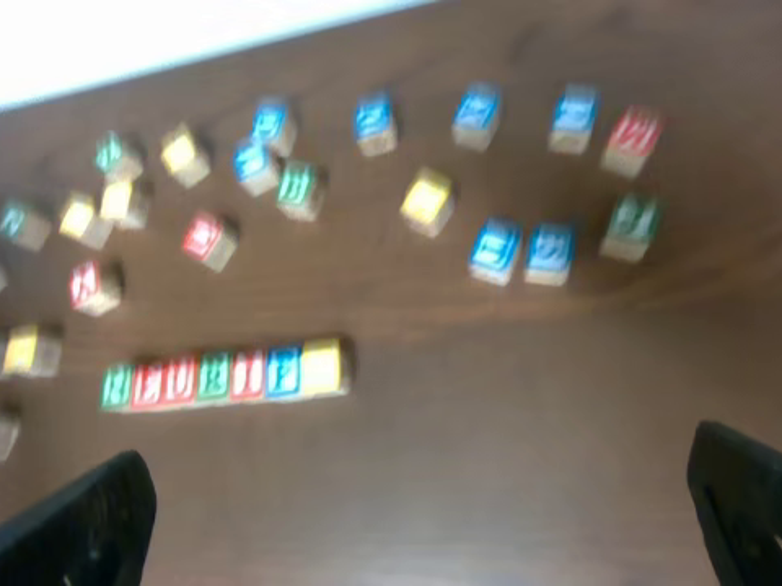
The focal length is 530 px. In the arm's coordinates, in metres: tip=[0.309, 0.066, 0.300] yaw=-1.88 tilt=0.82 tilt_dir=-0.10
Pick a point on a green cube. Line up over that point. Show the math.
Green cube: at (215, 367)
Where the gripper would land: (500, 490)
Error right in the image ≈ -0.220 m
Error up in the image ≈ 0.093 m
Image right, in the arm's axes = (cos(yaw), sin(yaw)) = (cos(-1.88), sin(-1.88)) = (-0.304, -0.953)
Image up, in the arm's axes = (-sin(yaw), cos(yaw)) = (0.953, -0.304)
Move = error right × image right + error up × image up = -0.220 × (-0.304, -0.953) + 0.093 × (0.953, -0.304) = (0.156, 0.181) m
Goal = tip + move = (0.309, 0.066) + (0.156, 0.181) = (0.465, 0.247) m
Distance to move = √(0.156² + 0.181²) = 0.239 m
Lined up to begin with (within 0.02 m)? 0.239 ≥ 0.02, so no
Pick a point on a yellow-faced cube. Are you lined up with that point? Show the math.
Yellow-faced cube: at (429, 197)
Where the gripper would land: (500, 490)
Error right in the image ≈ -0.042 m
Error up in the image ≈ 0.223 m
Image right, in the arm's axes = (cos(yaw), sin(yaw)) = (cos(-1.88), sin(-1.88)) = (-0.304, -0.953)
Image up, in the arm's axes = (-sin(yaw), cos(yaw)) = (0.953, -0.304)
Move = error right × image right + error up × image up = -0.042 × (-0.304, -0.953) + 0.223 × (0.953, -0.304) = (0.225, -0.028) m
Goal = tip + move = (0.309, 0.066) + (0.225, -0.028) = (0.534, 0.038) m
Distance to move = √(0.225² + (-0.028)²) = 0.227 m
Lined up (within 0.02 m)? 0.227 ≥ 0.02, so no
